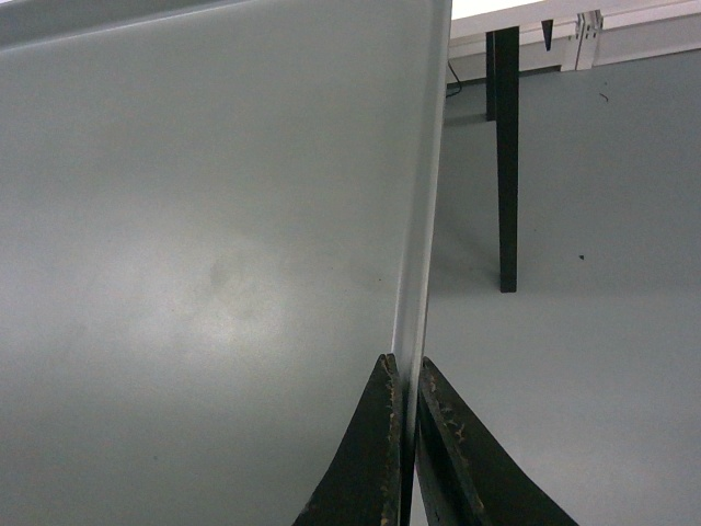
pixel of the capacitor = can't see any capacitor
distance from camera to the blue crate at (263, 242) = not in frame
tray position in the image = (208, 252)
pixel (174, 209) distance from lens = 0.146 metres
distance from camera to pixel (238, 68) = 0.167 metres
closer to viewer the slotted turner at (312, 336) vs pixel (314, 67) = no slotted turner in this image
